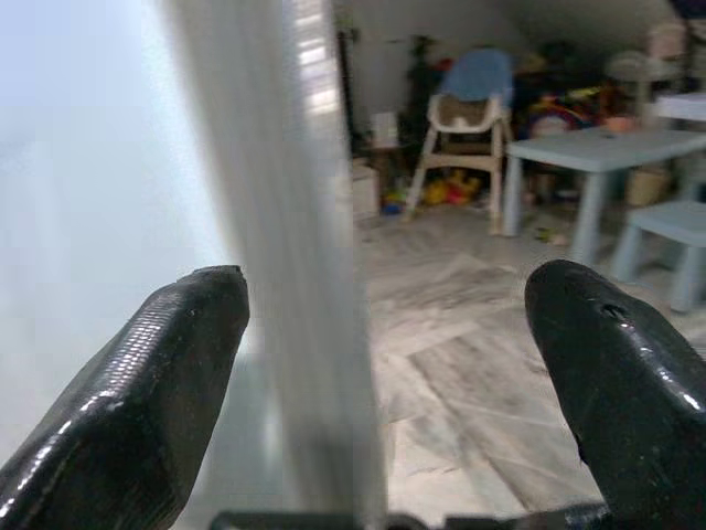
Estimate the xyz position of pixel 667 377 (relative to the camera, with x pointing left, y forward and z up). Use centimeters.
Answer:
(-4.3, 6.1, -1.6)

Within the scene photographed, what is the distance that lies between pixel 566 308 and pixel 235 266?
0.219 ft

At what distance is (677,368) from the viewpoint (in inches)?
2.42

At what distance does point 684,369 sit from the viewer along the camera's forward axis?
0.061 meters

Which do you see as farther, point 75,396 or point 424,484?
point 424,484

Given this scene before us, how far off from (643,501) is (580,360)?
0.022m

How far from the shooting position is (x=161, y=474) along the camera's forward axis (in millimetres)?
64

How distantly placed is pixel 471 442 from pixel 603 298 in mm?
994

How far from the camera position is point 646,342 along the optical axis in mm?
66

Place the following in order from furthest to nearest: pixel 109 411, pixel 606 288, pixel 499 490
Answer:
pixel 499 490 → pixel 606 288 → pixel 109 411

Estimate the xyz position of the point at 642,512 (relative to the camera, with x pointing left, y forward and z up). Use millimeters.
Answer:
(-41, 63, -35)

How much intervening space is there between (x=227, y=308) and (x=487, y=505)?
37.94 inches

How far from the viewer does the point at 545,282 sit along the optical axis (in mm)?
94

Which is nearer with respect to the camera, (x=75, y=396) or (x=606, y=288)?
(x=75, y=396)

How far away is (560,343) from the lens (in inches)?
3.37

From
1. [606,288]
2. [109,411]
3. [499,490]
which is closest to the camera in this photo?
[109,411]

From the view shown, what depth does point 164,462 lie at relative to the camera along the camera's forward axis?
0.210ft

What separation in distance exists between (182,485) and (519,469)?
1.007 m

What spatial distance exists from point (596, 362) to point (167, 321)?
0.069 meters

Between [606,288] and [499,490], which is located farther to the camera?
[499,490]

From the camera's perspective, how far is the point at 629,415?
0.066 meters

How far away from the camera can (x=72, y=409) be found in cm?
5.6

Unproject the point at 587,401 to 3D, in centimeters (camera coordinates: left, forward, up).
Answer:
(-4.0, 7.6, -2.3)
